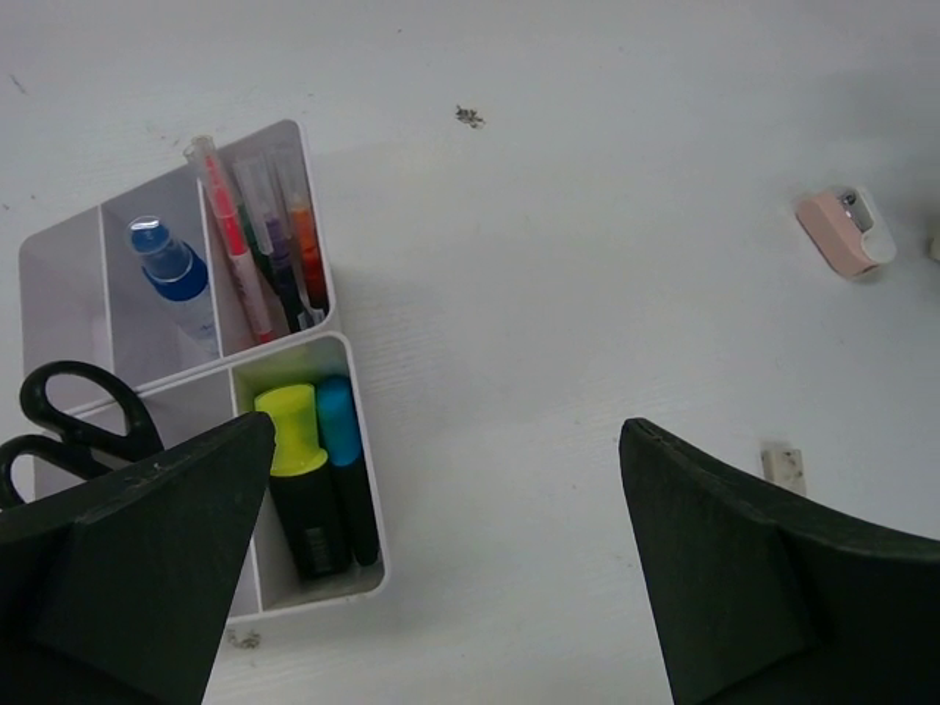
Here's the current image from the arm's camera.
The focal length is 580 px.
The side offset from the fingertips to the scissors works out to 13.3 cm left.
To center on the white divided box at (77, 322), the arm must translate left.
